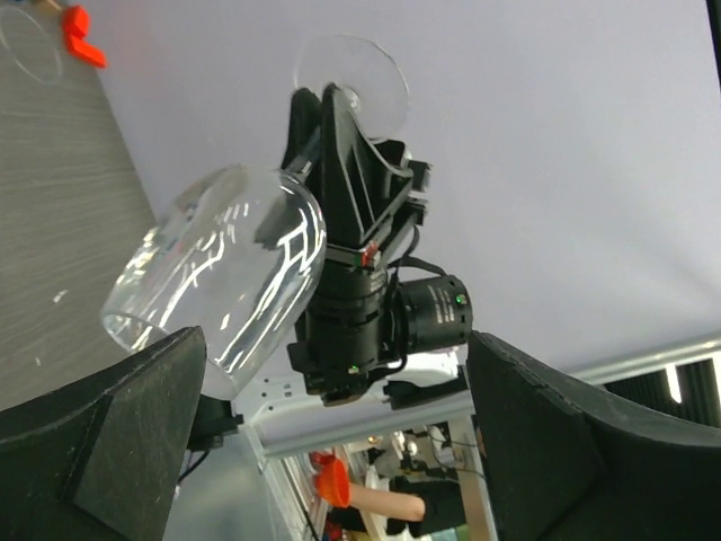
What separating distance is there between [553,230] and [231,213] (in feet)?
2.445

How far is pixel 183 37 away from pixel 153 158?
205 millimetres

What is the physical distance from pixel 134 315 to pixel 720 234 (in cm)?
93.6

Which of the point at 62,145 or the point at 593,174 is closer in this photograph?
the point at 62,145

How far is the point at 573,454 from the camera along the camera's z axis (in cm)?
7.9

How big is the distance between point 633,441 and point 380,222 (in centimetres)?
24.1

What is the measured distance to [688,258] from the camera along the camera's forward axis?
0.829 meters

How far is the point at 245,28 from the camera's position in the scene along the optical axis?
0.778m

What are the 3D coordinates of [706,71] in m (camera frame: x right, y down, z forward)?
(0.528, -0.304, 0.757)

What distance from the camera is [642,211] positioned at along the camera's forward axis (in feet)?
2.672

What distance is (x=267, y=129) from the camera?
2.674ft

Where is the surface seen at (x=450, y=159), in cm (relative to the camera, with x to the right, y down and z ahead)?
(14.7, -18.3, 81.1)

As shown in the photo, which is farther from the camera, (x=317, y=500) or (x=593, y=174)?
(x=317, y=500)

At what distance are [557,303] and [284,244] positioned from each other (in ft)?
2.529

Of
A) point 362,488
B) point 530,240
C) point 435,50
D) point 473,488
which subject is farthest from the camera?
point 362,488

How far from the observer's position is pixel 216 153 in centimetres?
82.9

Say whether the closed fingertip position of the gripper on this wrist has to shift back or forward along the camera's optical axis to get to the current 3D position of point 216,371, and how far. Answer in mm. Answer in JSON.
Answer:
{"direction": "forward", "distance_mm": 22}

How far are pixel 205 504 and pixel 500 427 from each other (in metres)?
0.743

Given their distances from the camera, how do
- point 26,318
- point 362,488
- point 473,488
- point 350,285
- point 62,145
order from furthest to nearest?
1. point 362,488
2. point 473,488
3. point 62,145
4. point 26,318
5. point 350,285

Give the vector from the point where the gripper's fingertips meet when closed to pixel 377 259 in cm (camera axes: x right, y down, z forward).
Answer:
(1.9, -2.5, 15.2)

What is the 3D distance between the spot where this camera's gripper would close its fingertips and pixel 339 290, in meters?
0.165

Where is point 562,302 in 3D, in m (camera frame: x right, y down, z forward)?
(0.352, 0.056, 0.860)

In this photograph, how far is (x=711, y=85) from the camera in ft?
2.498

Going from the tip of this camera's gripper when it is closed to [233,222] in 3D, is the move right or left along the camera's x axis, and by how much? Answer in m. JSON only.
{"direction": "left", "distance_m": 0.040}

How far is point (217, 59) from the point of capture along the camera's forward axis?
0.791 metres

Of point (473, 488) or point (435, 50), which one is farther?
point (473, 488)

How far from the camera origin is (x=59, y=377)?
1.741ft
